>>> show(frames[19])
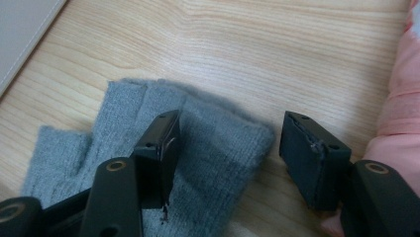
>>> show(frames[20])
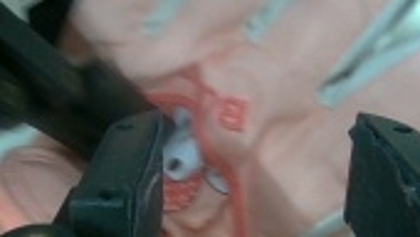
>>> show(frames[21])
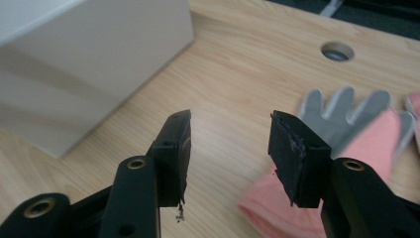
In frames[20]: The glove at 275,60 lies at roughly 13.6 cm from the camera.
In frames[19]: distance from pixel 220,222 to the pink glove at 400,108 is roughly 8.2 cm
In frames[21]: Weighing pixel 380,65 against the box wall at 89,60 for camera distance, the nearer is the box wall at 89,60.
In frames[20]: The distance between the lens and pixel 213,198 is 14.1 cm.
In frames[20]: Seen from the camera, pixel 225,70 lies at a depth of 13.6 cm.
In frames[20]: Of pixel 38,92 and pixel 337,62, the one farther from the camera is pixel 337,62.
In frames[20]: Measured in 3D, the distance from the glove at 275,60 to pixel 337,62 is 1.6 cm.
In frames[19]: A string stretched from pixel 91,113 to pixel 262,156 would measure 11.0 cm.
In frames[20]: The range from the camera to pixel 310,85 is 13.5 cm.
